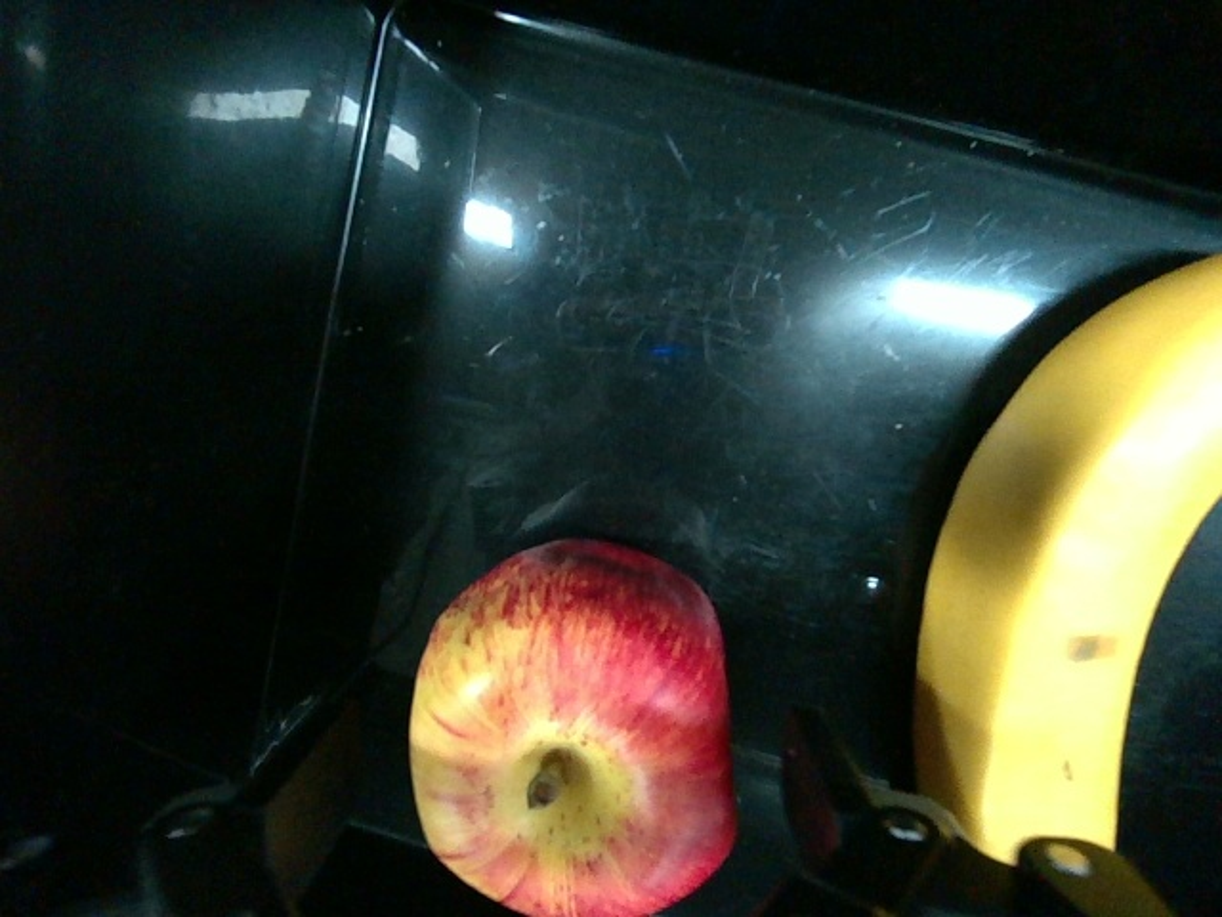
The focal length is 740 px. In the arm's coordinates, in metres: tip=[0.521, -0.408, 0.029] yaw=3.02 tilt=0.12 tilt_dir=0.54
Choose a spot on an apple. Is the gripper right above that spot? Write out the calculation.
Apple: at (569, 726)
Spot straight below the gripper: (570, 746)
Error right in the image: about 0.005 m
Error up in the image: about 0.022 m
Image right, in the arm's axes = (cos(yaw), sin(yaw)) = (cos(3.02), sin(3.02)) = (-0.993, 0.121)
Image up, in the arm's axes = (-sin(yaw), cos(yaw)) = (-0.121, -0.993)
Move = error right * image right + error up * image up = 0.005 * (-0.993, 0.121) + 0.022 * (-0.121, -0.993) = (-0.008, -0.021) m
Target = tip + move = (0.521, -0.408) + (-0.008, -0.021) = (0.513, -0.429) m
Distance to move = sqrt((-0.008)^2 + (-0.021)^2) = 0.022 m
Lined up (within 0.02 m)? 0.022 >= 0.02, so no
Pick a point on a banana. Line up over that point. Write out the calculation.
Banana: at (1089, 488)
Spot straight below the gripper: (570, 746)
Error right in the image: about 0.100 m
Error up in the image: about 0.061 m
Image right, in the arm's axes = (cos(yaw), sin(yaw)) = (cos(3.02), sin(3.02)) = (-0.993, 0.121)
Image up, in the arm's axes = (-sin(yaw), cos(yaw)) = (-0.121, -0.993)
Move = error right * image right + error up * image up = 0.100 * (-0.993, 0.121) + 0.061 * (-0.121, -0.993) = (-0.107, -0.048) m
Target = tip + move = (0.521, -0.408) + (-0.107, -0.048) = (0.414, -0.456) m
Distance to move = sqrt((-0.107)^2 + (-0.048)^2) = 0.117 m
Already lined up (within 0.02 m)? 0.117 >= 0.02, so no
